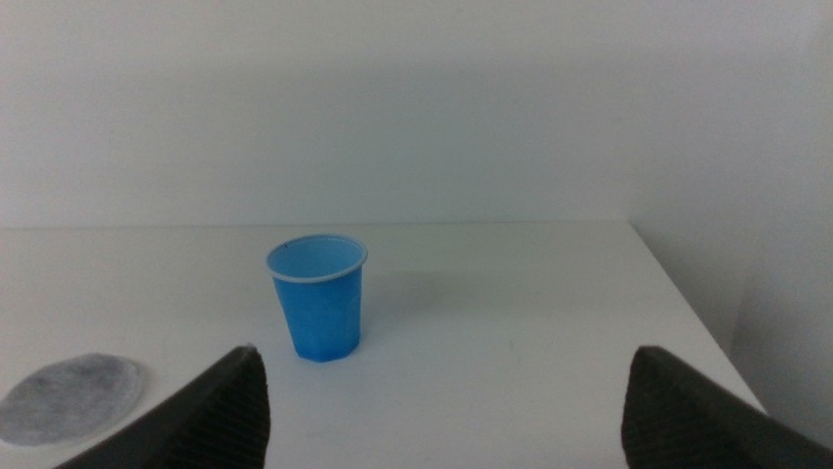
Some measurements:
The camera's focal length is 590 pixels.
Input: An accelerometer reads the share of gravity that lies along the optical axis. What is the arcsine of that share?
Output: 24°.
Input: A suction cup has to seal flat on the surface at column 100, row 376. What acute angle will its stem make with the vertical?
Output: 2°.
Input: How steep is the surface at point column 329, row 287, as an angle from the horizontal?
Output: 81°.
